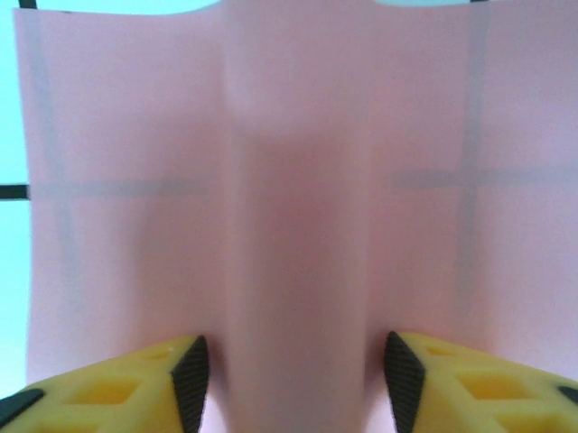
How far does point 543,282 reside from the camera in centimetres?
8.9

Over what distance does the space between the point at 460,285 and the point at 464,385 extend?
28 mm

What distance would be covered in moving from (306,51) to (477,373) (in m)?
0.076

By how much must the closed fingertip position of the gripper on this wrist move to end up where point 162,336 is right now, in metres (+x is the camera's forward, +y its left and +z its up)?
(0.002, 0.036, 0.003)

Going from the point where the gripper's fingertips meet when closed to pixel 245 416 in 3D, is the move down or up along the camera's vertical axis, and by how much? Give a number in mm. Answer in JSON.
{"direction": "down", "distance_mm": 17}

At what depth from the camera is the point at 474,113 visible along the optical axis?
8.1 centimetres

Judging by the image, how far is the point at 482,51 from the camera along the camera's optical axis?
0.257 ft

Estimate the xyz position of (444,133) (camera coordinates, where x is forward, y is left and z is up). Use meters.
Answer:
(0.082, -0.036, 0.020)

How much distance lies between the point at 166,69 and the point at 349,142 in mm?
45

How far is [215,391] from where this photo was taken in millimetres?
95

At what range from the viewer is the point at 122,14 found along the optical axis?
0.079m

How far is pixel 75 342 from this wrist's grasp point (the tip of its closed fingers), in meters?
0.060

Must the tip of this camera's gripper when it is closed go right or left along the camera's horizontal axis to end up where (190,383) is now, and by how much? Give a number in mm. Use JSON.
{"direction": "left", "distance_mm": 24}

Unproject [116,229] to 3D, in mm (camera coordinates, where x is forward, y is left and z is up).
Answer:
(89, 43, -2)

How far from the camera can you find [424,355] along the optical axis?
7.4 cm

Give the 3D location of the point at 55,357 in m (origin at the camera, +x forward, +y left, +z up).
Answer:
(0.097, 0.064, -0.038)

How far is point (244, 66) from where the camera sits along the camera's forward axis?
0.264ft

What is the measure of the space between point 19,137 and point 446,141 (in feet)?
0.334

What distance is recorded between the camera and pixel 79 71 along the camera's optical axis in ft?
0.268

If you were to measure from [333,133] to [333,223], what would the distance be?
0.021 m

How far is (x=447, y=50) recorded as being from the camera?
79 millimetres

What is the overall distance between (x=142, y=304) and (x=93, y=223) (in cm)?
2.4
